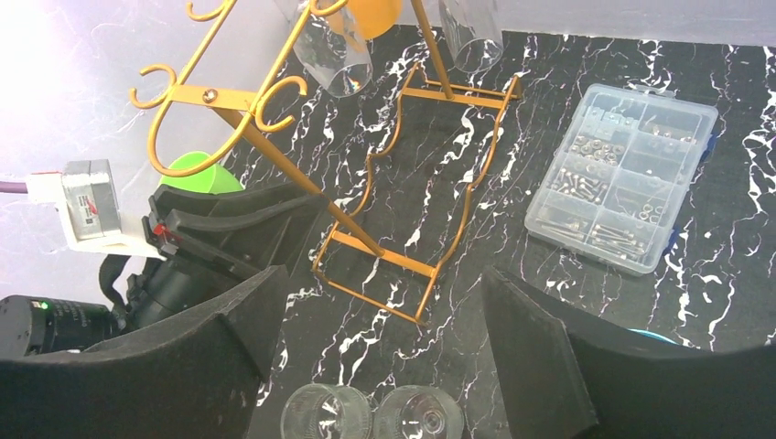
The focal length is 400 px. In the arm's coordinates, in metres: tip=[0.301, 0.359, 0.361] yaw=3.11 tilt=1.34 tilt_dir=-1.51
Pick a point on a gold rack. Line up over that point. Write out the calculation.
Gold rack: at (238, 105)
Where the gripper would land: (483, 364)
Offset right in the image ≈ -0.080 m
Offset up in the image ≈ 0.107 m
Image right, in the arm's axes = (cos(yaw), sin(yaw)) = (cos(3.11), sin(3.11)) = (-1.000, 0.032)
Image up, in the arm's axes = (-sin(yaw), cos(yaw)) = (-0.032, -1.000)
Move = offset right × image right + offset up × image up = -0.080 × (-1.000, 0.032) + 0.107 × (-0.032, -1.000) = (0.077, -0.110) m
Goal = tip + move = (0.301, 0.359) + (0.077, -0.110) = (0.378, 0.249) m
Distance to move = √(0.077² + (-0.110)²) = 0.134 m
Lined up to begin with (within 0.02 m)? 0.134 ≥ 0.02, so no
